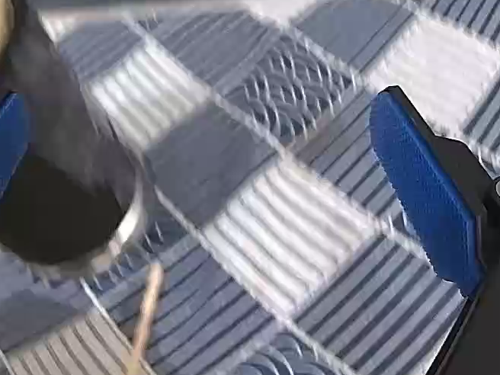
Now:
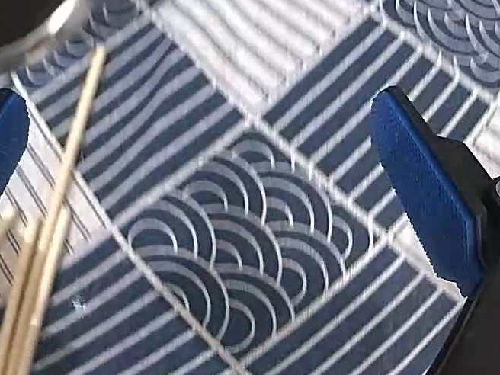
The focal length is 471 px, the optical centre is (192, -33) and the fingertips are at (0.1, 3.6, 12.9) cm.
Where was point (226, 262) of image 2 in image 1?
out of view
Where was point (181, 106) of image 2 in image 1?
[226, 313]
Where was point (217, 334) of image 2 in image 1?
out of view
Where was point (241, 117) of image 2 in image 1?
[276, 321]
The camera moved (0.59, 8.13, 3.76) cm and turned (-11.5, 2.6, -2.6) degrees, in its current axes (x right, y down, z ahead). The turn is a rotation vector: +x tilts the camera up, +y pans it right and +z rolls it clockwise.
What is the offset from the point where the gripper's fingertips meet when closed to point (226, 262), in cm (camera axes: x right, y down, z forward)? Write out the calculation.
In image 1: out of view, so can't triangulate
Depth ≈ 15.0 cm
Right of the camera ≈ 1.3 cm
Down from the camera ≈ 11.0 cm
Offset = (right, down, depth) − fingertips = (1.3, 11.0, 15.0) − (0.1, 3.6, 12.9) = (1.2, 7.4, 2.1) cm
Between the fingers? no
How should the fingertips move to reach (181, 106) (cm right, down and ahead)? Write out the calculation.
In image 1: (226, 313)
Lens distortion: too large to triangulate
Depth ≈ 19.5 cm
Right of the camera ≈ -0.5 cm
Down from the camera ≈ 5.9 cm
Offset = (right, down, depth) − fingertips = (-0.5, 5.9, 19.5) − (0.1, 3.6, 12.9) = (-0.6, 2.3, 6.6) cm
Between the fingers? no
